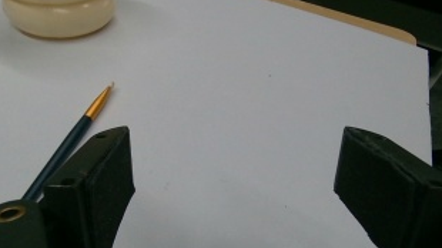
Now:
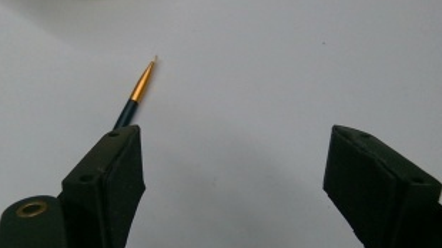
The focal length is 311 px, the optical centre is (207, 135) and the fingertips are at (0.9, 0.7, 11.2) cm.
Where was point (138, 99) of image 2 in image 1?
[92, 116]
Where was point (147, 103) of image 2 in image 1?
[101, 121]
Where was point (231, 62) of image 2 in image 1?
[186, 89]
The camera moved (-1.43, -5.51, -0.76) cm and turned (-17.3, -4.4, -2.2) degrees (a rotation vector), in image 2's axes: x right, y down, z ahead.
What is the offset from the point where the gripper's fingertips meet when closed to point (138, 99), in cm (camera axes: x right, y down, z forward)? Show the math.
Match in image 1: (92, 116)
Lens distortion: small
With the camera's turn undone = (92, 116) rotated by (17.3, 4.4, 2.2) degrees = (114, 14)
Parallax in y = 14 − 99 = -85 px
Pixels from centre = 14 − 135 = -121 px
Depth = (focal length × move down − pixels from centre × move ahead) / parallax = (311 × (-5.51) − (-121) × (-0.76)) / (-85) = (-1713.61 − 91.96) / (-85) = -1805.57 / (-85) = 21.2 cm
Right of the camera = (x − centre x) × depth / focal length = (138 − 207) × 21.2 / 311 = -4.7 cm
Down from the camera = (y − centre y) × depth / focal length = (99 − 135) × 21.2 / 311 = -2.5 cm
Offset = (right, down, depth) − fingertips = (-4.7, -2.5, 21.2) − (0.9, 0.7, 11.2) = (-5.6, -3.2, 10.0) cm
Would closing now pinch that exact spot? no
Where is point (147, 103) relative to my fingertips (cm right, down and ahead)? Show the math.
Match in image 1: (101, 121)
Lens distortion: small
With the camera's turn undone = (101, 121) rotated by (17.3, 4.4, 2.2) degrees = (124, 20)
Parallax in y = 20 − 103 = -83 px
Pixels from centre = 20 − 135 = -115 px
Depth = (focal length × move down − pixels from centre × move ahead) / parallax = (311 × (-5.51) − (-115) × (-0.76)) / (-83) = (-1713.61 − 87.4) / (-83) = -1801.01 / (-83) = 21.7 cm
Right of the camera = (x − centre x) × depth / focal length = (147 − 207) × 21.7 / 311 = -4.2 cm
Down from the camera = (y − centre y) × depth / focal length = (103 − 135) × 21.7 / 311 = -2.2 cm
Offset = (right, down, depth) − fingertips = (-4.2, -2.2, 21.7) − (0.9, 0.7, 11.2) = (-5.1, -2.9, 10.5) cm
Would closing now pinch that exact spot? no
